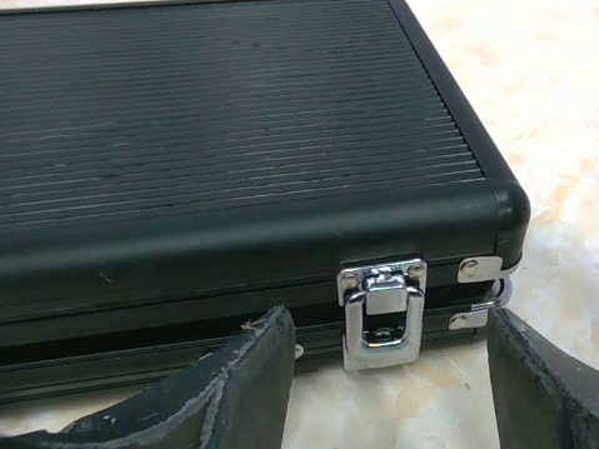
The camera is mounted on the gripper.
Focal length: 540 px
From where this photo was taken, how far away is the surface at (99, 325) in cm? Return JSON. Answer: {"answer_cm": 17.6}
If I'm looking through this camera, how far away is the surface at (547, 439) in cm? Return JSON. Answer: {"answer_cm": 8.3}
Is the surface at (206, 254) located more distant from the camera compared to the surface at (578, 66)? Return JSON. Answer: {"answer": false}
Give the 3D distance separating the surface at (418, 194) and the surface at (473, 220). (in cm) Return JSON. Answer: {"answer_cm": 1.9}
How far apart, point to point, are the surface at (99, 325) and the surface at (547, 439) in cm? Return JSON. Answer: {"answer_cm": 13.8}
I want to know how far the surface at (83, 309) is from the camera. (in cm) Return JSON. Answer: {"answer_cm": 17.3}
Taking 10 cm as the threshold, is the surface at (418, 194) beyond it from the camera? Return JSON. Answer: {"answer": true}
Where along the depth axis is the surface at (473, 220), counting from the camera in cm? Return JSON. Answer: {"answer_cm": 16.3}
